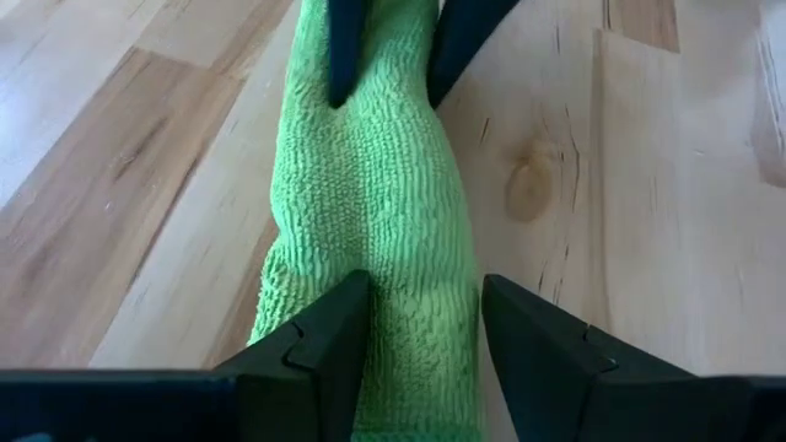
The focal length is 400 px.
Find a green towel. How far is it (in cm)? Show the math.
Location: (366, 197)
Endpoints: (278, 222), (467, 218)
Size in the image = √((467 − 278)² + (222 − 218)²) = 189 px
Actual size ≈ 5.4 cm
Distance from the camera = focal length × actual size ÷ size in the image = 400 × 5.4 ÷ 189 = 11.4 cm
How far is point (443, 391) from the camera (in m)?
0.099
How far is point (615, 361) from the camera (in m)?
0.062
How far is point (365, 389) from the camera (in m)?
0.103
